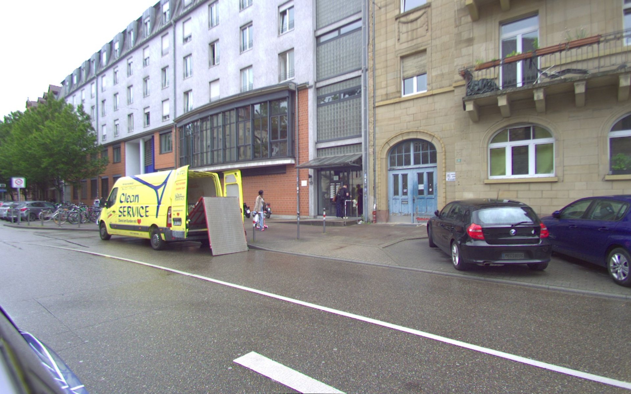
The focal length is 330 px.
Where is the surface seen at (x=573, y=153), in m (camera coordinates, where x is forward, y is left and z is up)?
(10.38, -8.33, 1.30)

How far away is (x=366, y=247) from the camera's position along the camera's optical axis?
957 centimetres

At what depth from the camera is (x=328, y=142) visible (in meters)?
17.4

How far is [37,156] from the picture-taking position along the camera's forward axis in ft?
101

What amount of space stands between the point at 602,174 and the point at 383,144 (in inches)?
302

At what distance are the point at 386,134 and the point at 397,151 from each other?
6.74 feet

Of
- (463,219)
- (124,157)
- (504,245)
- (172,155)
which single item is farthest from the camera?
(124,157)

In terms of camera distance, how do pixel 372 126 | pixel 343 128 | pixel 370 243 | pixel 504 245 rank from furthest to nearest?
pixel 343 128 → pixel 372 126 → pixel 370 243 → pixel 504 245

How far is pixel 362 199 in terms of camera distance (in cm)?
1561

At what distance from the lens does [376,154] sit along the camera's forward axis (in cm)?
1523

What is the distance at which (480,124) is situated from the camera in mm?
12081

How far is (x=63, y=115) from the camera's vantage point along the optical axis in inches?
1462

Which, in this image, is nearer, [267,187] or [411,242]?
[411,242]

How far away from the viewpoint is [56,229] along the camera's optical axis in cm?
1761

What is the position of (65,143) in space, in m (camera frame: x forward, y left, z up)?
(29.71, 22.17, 4.57)

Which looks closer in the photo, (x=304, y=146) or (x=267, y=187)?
(x=304, y=146)

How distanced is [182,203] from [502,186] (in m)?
10.7

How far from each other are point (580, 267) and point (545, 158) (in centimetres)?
592

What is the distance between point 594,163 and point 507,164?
2.36 metres

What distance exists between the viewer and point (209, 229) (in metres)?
9.14

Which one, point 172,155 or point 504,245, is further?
point 172,155

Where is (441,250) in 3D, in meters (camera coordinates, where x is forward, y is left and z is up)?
(8.94, -3.58, -1.46)

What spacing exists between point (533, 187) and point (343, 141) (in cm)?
850
